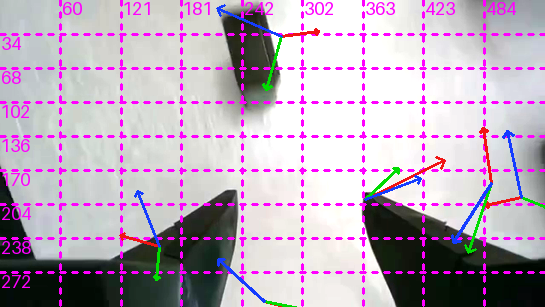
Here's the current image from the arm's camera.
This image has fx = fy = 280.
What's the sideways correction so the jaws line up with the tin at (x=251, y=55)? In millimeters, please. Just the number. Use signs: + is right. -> -29
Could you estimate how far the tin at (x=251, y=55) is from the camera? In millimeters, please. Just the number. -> 211
